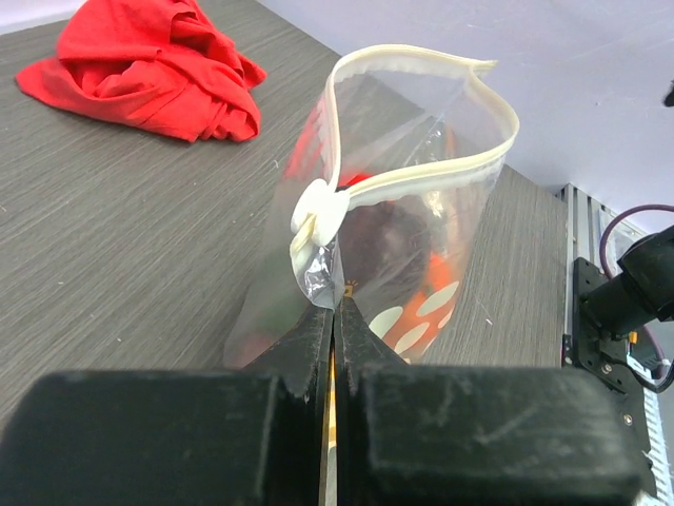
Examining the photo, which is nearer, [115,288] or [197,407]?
[197,407]

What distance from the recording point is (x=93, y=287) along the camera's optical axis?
0.313m

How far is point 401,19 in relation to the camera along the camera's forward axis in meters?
0.683

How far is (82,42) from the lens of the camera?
38.9cm

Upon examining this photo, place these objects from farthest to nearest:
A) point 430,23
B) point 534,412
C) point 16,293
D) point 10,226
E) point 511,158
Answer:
point 511,158
point 430,23
point 10,226
point 16,293
point 534,412

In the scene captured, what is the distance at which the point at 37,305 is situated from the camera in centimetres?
29.0

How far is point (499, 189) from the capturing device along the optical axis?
0.643m

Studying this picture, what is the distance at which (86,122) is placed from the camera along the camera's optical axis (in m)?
0.406

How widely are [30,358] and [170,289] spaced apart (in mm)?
103

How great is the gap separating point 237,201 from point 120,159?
117 mm

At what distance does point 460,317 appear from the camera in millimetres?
444

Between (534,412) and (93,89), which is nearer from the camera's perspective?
(534,412)

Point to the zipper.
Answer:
[421,174]

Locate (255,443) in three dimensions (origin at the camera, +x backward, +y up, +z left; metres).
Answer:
(-0.032, -0.015, 0.006)

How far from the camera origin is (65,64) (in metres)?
0.388

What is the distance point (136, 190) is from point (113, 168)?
0.107 ft

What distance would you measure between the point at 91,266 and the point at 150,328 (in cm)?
7.1

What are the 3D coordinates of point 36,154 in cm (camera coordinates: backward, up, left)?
(-36.3, 8.9, 26.8)
